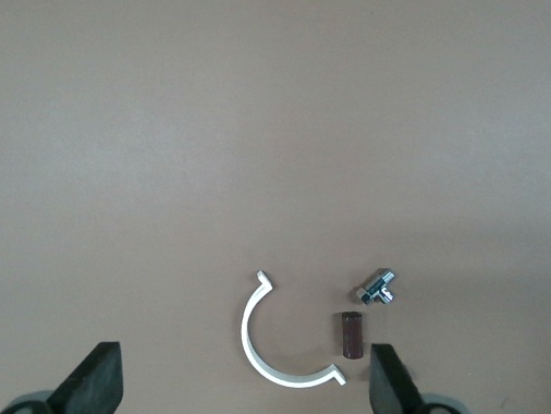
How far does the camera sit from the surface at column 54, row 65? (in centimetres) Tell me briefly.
Looks like 59.3 cm.
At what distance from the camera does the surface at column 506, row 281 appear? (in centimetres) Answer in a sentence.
The camera is 61.2 cm from the surface at column 506, row 281.
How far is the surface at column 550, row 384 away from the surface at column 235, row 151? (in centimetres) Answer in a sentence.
They're about 57.5 cm apart.
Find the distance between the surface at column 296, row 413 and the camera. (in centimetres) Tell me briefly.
Looks like 62.1 cm.
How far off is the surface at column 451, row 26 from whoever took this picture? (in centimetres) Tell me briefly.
Maybe 59.2 cm.
